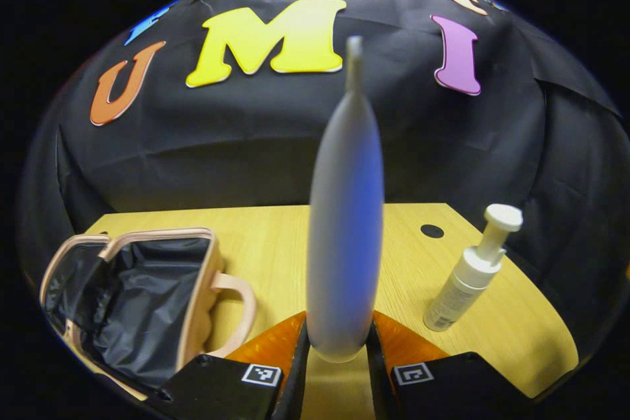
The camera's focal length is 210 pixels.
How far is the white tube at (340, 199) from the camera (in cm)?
7.5
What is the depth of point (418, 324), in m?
0.223
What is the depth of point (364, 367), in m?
0.171
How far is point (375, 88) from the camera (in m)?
0.355
